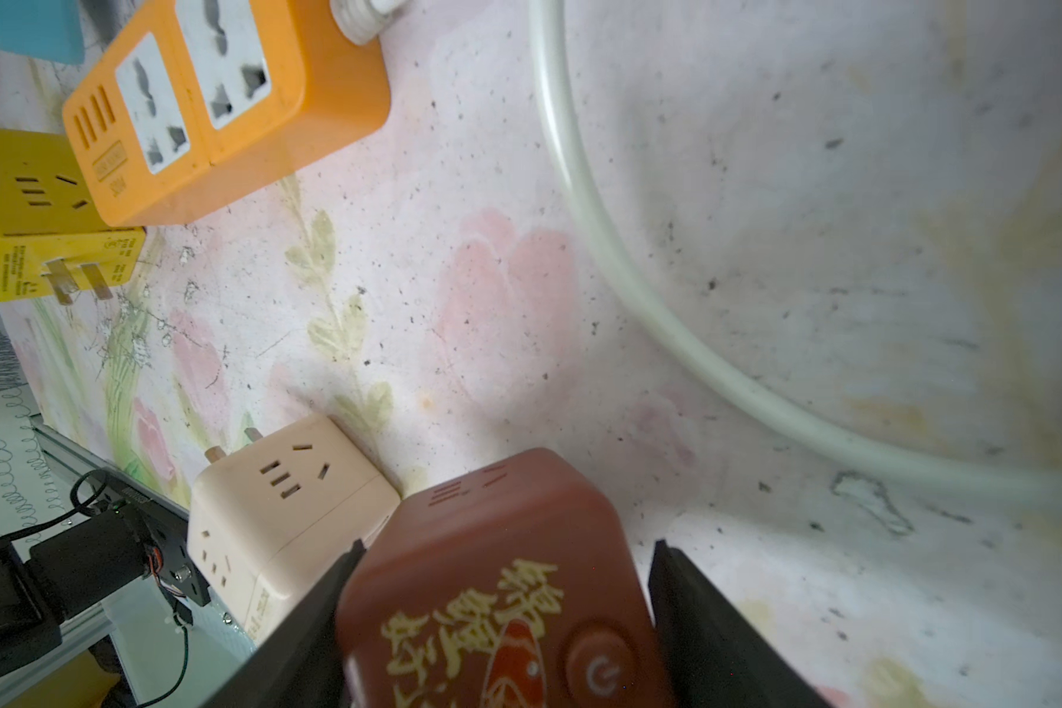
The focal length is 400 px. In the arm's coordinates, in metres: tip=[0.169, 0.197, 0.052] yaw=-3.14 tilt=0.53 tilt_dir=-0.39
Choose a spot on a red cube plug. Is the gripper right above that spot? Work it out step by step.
Red cube plug: pixel (498, 551)
Where the gripper would land: (573, 475)
Offset right in the picture ≈ 0.009 m (measured in the arm's xy plane; from this camera angle, the point appears left of the landing spot)
Offset up in the picture ≈ 0.025 m (measured in the arm's xy plane; from this camera angle, the point appears below the landing spot)
Picture right, in the arm's axes = (cos(yaw), sin(yaw)) = (cos(-3.14), sin(-3.14)) = (-1.000, -0.002)
Picture up, in the arm's axes = (-sin(yaw), cos(yaw)) = (0.002, -1.000)
Move = offset right · picture right + offset up · picture up = 0.009 · (-1.000, -0.002) + 0.025 · (0.002, -1.000) = (-0.009, -0.025) m
Goal = tip + move = (0.169, 0.197) + (-0.009, -0.025) = (0.160, 0.172) m
Distance to move = √((-0.009)² + (-0.025)²) = 0.027 m
Lined up (within 0.02 m)? 0.027 ≥ 0.02, so no
